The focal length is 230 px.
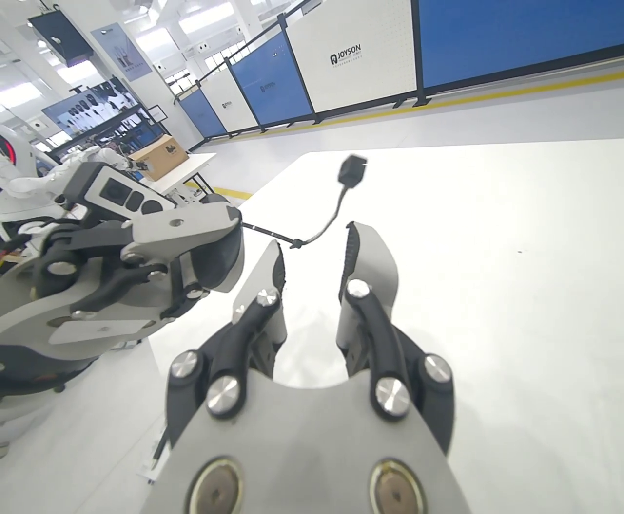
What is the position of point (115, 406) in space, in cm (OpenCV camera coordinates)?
(-107.9, 86.3, 113.9)

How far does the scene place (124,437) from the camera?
1.00 metres

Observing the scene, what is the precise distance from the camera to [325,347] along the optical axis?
0.24m

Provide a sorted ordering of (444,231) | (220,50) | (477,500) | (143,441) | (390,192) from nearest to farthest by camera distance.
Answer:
(477,500) < (444,231) < (390,192) < (143,441) < (220,50)

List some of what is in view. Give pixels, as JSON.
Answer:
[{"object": "zip tie", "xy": [266, 232]}]

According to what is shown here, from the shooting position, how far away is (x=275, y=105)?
322.2 centimetres

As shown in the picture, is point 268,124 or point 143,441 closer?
point 143,441

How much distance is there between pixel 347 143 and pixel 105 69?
15.890 feet

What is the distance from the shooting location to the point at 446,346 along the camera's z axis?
0.660 feet

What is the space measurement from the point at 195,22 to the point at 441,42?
472.0cm

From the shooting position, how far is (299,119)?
316.4 centimetres

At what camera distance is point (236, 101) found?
362.3 centimetres

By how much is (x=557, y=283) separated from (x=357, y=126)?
247.9 centimetres

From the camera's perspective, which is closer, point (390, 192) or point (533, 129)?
point (390, 192)

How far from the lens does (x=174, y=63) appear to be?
4.19 m

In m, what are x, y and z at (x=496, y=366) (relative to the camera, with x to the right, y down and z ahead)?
(0.146, 0.099, 0.179)

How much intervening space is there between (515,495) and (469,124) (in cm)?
199.9

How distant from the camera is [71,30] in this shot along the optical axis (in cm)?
339.6
